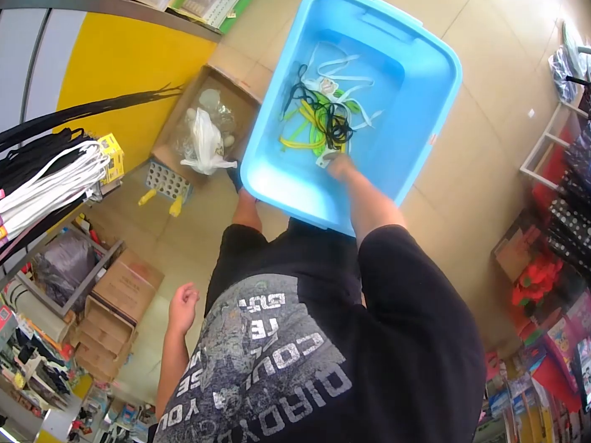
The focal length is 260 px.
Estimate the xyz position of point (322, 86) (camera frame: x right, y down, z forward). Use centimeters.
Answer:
(8.4, -36.3, 62.5)

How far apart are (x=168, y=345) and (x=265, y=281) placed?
287 millimetres

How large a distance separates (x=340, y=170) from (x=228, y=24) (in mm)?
817

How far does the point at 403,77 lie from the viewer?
0.599 metres

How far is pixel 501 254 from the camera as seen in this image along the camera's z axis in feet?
4.786

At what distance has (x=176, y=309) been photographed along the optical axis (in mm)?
523

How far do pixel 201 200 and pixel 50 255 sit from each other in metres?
1.292

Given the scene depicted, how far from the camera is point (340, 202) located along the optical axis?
647 mm

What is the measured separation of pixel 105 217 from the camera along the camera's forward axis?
150.6 cm

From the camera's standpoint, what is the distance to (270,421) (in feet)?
0.542

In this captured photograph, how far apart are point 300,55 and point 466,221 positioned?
6.612 feet

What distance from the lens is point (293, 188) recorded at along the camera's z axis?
2.171 ft

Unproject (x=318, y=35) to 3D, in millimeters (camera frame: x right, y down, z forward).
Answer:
(76, -480, 540)

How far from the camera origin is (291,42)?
376 millimetres

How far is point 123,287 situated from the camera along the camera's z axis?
1450mm

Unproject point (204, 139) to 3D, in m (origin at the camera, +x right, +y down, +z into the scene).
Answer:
(-0.375, -0.346, 0.988)

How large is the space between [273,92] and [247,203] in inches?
30.14

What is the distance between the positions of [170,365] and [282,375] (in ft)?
1.264
